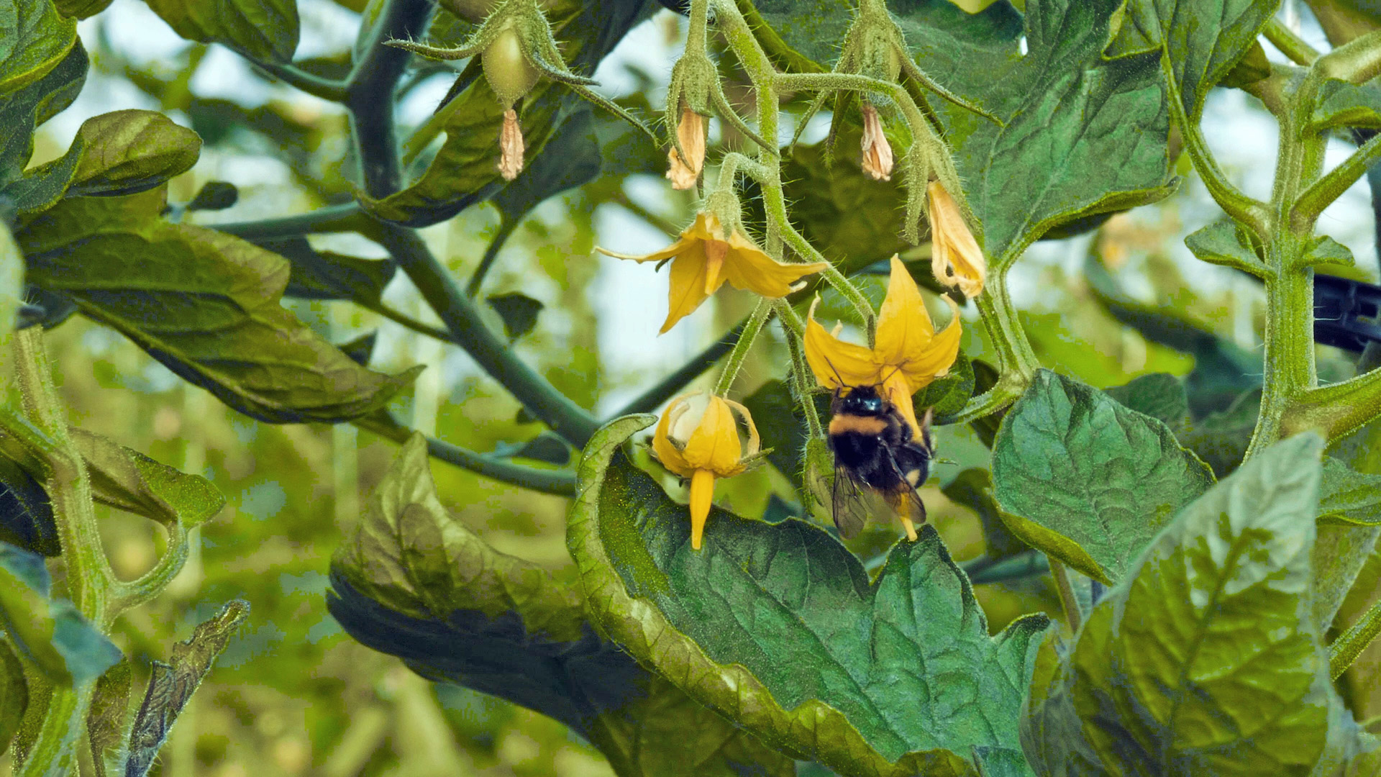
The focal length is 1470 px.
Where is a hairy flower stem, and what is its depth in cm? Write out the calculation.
Position in the image: (743, 346)
Edges: (718, 396), (767, 300)
Apparent size = sqrt((767 - 718)^2 + (396 - 300)^2) = 108 px
True size ≈ 1.2 cm
Distance from the camera = focal length * true size / apparent size = 1470 * 1.2 / 108 = 16.3 cm
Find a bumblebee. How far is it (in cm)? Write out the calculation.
Position in the image: (876, 459)
Edges: (864, 386), (909, 538)
Apparent size = sqrt((909 - 864)^2 + (538 - 386)^2) = 159 px
True size ≈ 1.7 cm
Distance from the camera = focal length * true size / apparent size = 1470 * 1.7 / 159 = 15.7 cm
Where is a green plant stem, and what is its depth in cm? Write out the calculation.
Position in the image: (64, 478)
Edges: (22, 329), (103, 625)
Apparent size = sqrt((103 - 22)^2 + (625 - 329)^2) = 307 px
True size ≈ 2.9 cm
Distance from the camera = focal length * true size / apparent size = 1470 * 2.9 / 307 = 13.9 cm
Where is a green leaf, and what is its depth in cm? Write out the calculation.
Position in the image: (798, 628)
Edges: (570, 524), (1014, 724)
Apparent size = sqrt((1014 - 570)^2 + (724 - 524)^2) = 487 px
True size ≈ 5.2 cm
Distance from the camera = focal length * true size / apparent size = 1470 * 5.2 / 487 = 15.7 cm
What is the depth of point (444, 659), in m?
0.195
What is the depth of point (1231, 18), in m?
0.169
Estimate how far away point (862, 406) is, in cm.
15.9
